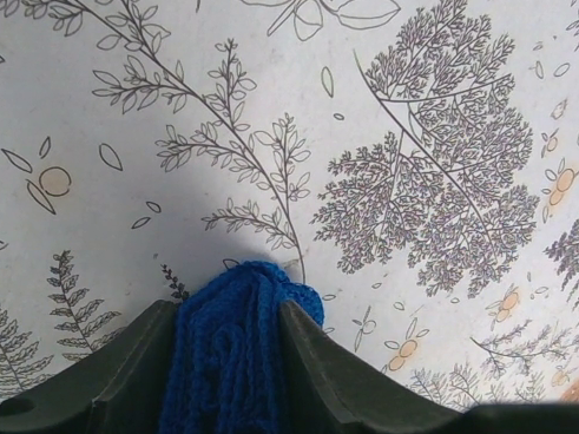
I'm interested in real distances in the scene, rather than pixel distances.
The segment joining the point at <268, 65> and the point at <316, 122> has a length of 2.3 centimetres.
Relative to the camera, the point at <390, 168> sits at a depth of 17.0 centimetres.
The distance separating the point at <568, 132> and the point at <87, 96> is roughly 18.5 centimetres.
